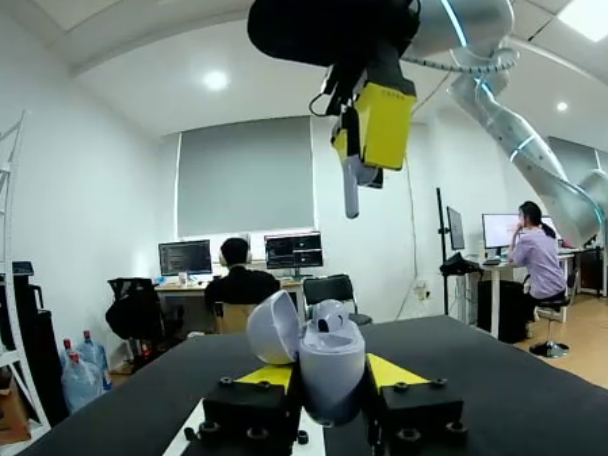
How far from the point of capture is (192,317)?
269.4 cm

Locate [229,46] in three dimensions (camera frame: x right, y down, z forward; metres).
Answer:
(-0.576, -1.341, 1.750)

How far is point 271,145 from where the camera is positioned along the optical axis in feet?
10.027

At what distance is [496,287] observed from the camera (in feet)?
6.275

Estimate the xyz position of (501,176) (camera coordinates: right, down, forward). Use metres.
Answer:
(2.297, -0.656, 2.736)

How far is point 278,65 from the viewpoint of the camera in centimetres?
206.3

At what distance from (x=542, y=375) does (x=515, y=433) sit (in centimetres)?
14.3

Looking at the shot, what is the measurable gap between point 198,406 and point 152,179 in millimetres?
3246

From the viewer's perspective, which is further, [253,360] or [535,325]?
[535,325]

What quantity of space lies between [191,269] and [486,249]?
2901 millimetres

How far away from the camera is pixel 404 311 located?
9.205 feet

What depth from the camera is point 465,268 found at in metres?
1.977

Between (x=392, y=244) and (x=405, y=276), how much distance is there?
378 mm

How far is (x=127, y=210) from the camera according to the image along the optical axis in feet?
8.202

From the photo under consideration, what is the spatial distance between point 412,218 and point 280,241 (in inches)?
55.65

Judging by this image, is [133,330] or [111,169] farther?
[111,169]

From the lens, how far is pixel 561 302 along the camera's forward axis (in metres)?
1.388

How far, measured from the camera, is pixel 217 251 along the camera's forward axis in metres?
2.961

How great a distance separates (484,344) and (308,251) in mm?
2371

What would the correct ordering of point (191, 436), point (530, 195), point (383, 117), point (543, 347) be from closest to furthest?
point (383, 117)
point (191, 436)
point (543, 347)
point (530, 195)

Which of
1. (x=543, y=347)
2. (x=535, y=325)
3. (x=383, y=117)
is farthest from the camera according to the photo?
(x=535, y=325)

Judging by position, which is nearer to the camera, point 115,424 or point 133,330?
point 115,424

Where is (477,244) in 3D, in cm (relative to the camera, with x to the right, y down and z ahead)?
(185.6, 15.0, 266.2)
